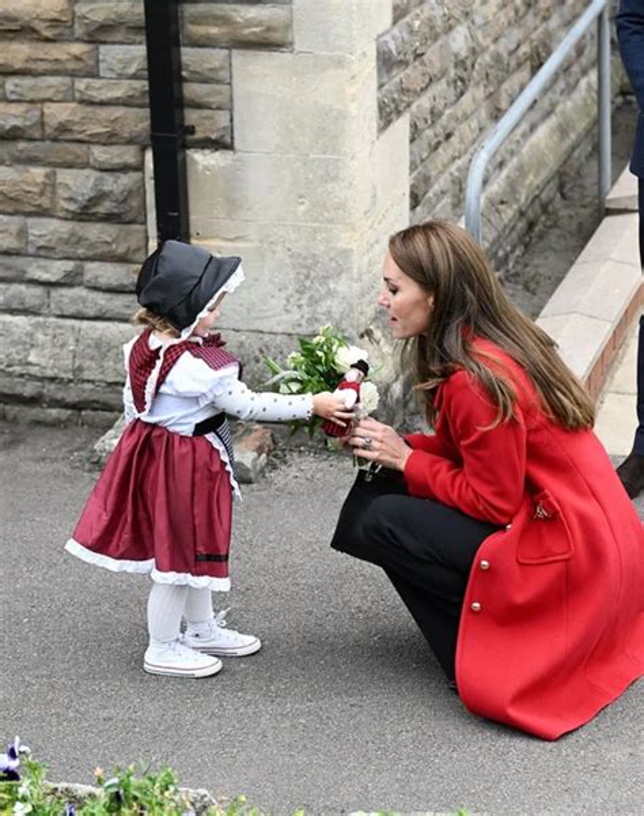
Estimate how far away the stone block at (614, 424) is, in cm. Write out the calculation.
Opposite edges: (621, 393), (612, 455)
Physical size ≈ 24.3 cm
Size in pixels = √((621 - 612)² + (455 - 393)²) = 63 px
Focal length ≈ 1780 px
Depth = focal length · physical size / size in pixels = 1780 · 24.3 / 63 = 686.6 cm
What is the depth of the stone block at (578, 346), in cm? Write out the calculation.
Opposite edges: (539, 317), (599, 353)
Physical size ≈ 28.3 cm
Size in pixels = √((599 - 539)² + (353 - 317)²) = 70 px
Depth = focal length · physical size / size in pixels = 1780 · 28.3 / 70 = 719.6 cm
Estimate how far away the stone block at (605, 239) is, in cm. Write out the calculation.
Opposite edges: (576, 261), (639, 261)
Physical size ≈ 29.1 cm
Size in pixels = 639 - 576 = 63 px
Depth = focal length · physical size / size in pixels = 1780 · 29.1 / 63 = 822.2 cm
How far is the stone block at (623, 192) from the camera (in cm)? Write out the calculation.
Opposite edges: (627, 166), (627, 212)
Physical size ≈ 22.7 cm
Size in pixels = 212 - 166 = 46 px
Depth = focal length · physical size / size in pixels = 1780 · 22.7 / 46 = 878.4 cm
